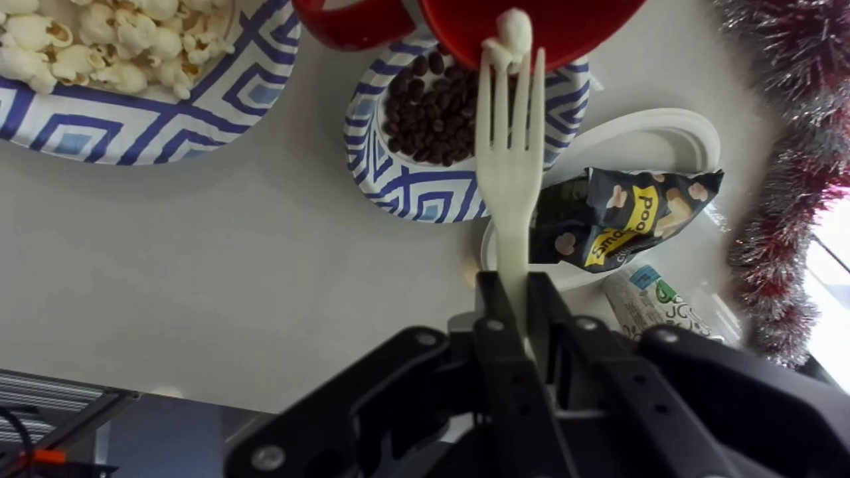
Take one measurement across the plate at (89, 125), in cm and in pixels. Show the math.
Physical size: about 12.5 cm
Edges: (17, 144), (296, 51)
Apparent size = sqrt((296 - 17)^2 + (144 - 51)^2) = 294 px
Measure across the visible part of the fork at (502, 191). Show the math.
Physical size: about 2.0 cm
Edges: (479, 191), (538, 192)
Apparent size = sqrt((538 - 479)^2 + (192 - 191)^2) = 59 px
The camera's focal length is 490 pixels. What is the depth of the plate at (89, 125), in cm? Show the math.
Depth = focal length * physical size / apparent size = 490 * 12.5 / 294 = 20.8 cm
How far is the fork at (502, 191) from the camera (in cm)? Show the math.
Depth = focal length * physical size / apparent size = 490 * 2.0 / 59 = 16.6 cm
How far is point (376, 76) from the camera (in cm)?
23.8
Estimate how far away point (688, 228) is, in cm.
54.5
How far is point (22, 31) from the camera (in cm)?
19.7
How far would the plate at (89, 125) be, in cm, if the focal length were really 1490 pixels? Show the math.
Depth = focal length * physical size / apparent size = 1490 * 12.5 / 294 = 63.4 cm
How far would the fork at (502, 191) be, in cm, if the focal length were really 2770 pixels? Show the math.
Depth = focal length * physical size / apparent size = 2770 * 2.0 / 59 = 93.9 cm
